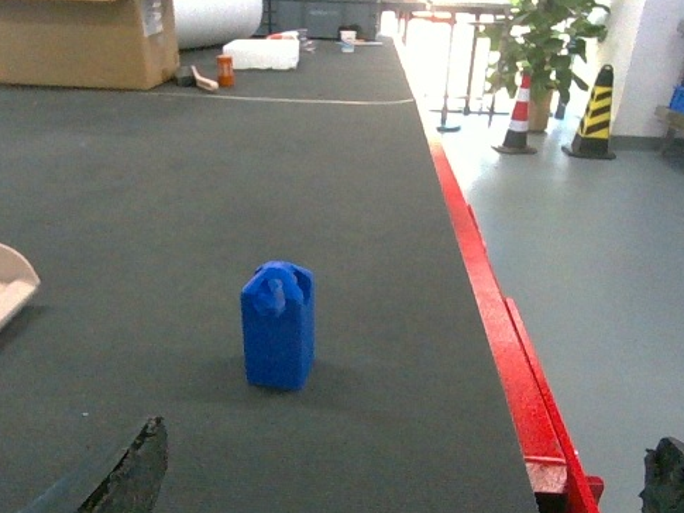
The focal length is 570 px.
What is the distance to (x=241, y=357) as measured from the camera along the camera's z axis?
0.458m

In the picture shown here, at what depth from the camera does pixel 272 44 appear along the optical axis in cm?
189.2

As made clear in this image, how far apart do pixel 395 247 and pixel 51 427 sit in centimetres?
42.0

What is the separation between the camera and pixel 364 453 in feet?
1.204

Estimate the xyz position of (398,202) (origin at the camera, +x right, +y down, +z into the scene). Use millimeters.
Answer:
(81, -78, 819)

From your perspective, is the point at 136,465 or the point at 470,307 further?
the point at 470,307

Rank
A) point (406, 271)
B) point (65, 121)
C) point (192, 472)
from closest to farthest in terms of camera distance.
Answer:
point (192, 472) < point (406, 271) < point (65, 121)

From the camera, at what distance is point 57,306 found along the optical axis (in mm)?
523

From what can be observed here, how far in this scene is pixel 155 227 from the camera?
0.711 metres

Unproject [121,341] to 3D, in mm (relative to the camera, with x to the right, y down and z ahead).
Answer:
(-187, 73, 474)

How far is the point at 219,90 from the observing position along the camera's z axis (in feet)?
4.972

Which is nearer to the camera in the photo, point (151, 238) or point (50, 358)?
point (50, 358)

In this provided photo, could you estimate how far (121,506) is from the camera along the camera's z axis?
3.15 inches

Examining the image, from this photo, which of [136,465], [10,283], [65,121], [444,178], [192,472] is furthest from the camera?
[65,121]

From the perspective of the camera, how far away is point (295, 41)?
79.07 inches

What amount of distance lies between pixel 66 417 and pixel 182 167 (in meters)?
0.599

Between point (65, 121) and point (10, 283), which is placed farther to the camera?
point (65, 121)

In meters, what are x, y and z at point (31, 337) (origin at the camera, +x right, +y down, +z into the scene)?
(-0.267, 0.070, 0.476)

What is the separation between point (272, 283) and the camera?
1.295 ft

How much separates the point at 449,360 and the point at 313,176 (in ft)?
1.661

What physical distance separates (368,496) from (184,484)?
0.114 meters

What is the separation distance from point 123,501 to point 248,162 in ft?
2.982
